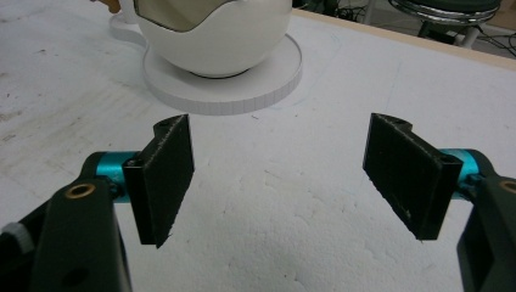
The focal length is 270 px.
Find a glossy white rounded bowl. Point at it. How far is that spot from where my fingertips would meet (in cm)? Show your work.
Where the fingertips would meet: at (278, 161), depth ~ 11.2 cm
Glossy white rounded bowl: at (216, 50), depth ~ 20.1 cm
Forward = object depth - fingertip depth = 20.1 - 11.2 = 8.9 cm
Right of the fingertips ~ -4.1 cm
Down from the fingertips ~ -7.9 cm
Straight-line distance = sqrt(forward**2 + right**2 + down**2) = sqrt(8.9**2 + (-4.1)**2 + (-7.9)**2) = 12.6 cm
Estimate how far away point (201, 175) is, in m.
0.19
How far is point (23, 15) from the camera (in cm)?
36.6
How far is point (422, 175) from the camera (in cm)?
7.7
